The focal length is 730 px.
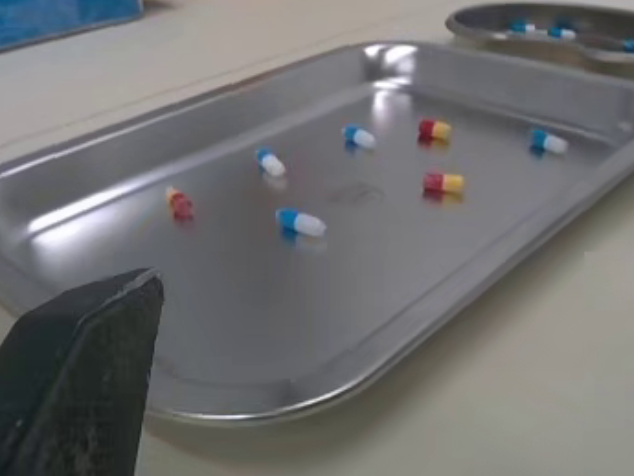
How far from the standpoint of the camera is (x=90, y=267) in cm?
29.3

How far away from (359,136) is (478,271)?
17.8 centimetres

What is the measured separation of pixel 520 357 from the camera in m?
0.24

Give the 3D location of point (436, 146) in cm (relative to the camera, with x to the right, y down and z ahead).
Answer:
(6.3, -4.9, 38.2)

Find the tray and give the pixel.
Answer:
(225, 315)

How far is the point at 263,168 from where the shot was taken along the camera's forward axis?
0.36m

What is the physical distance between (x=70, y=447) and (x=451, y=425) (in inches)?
6.27

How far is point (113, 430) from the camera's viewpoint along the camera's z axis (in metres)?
0.08

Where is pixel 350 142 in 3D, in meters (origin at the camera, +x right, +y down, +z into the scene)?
(0.018, -0.052, 0.391)

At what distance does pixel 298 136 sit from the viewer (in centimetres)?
40.1

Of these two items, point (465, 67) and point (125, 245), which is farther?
point (465, 67)

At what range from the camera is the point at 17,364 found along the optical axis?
70 millimetres

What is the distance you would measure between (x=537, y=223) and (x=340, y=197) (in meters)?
0.11

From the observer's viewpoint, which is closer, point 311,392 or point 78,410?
point 78,410

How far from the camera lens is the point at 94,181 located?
34.3cm

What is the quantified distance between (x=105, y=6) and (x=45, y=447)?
606 millimetres

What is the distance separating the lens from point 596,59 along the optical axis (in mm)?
421

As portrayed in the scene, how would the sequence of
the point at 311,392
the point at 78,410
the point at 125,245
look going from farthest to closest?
the point at 125,245
the point at 311,392
the point at 78,410
